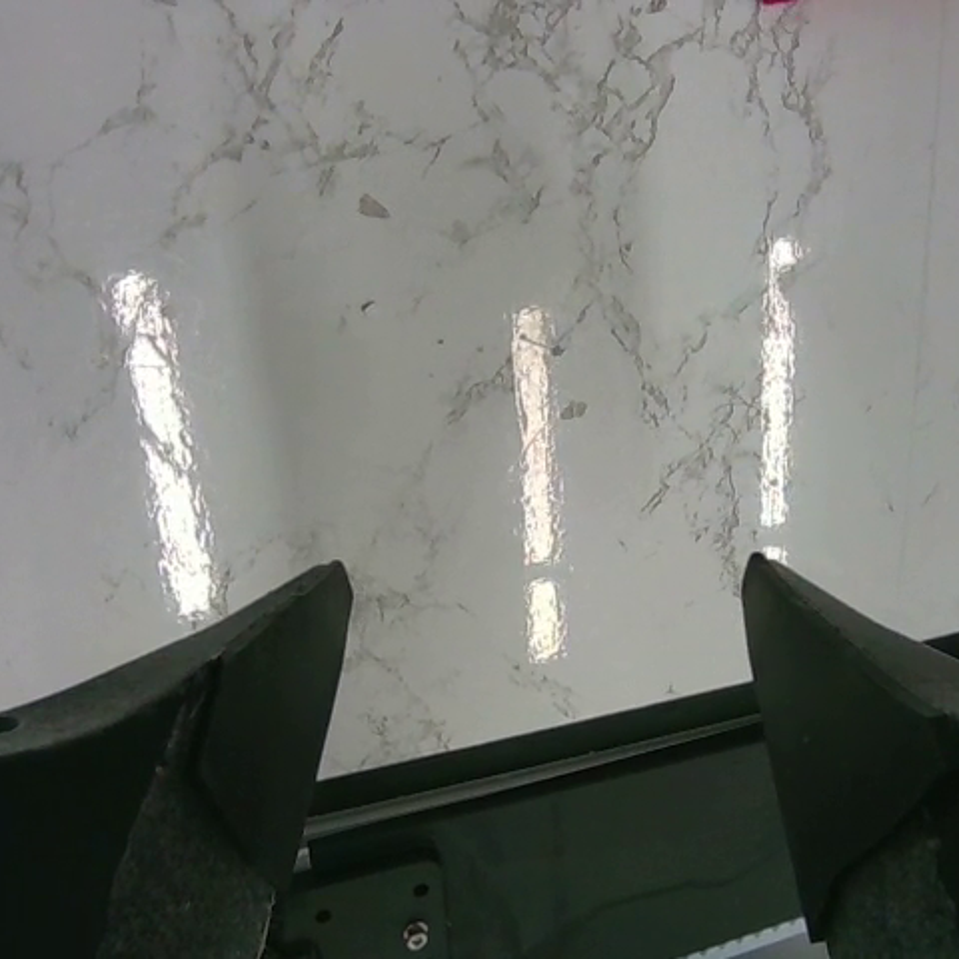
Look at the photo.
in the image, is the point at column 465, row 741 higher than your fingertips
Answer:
no
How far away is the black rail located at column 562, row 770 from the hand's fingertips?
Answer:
about 9.0 in
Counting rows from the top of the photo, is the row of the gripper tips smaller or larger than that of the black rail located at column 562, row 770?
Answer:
smaller
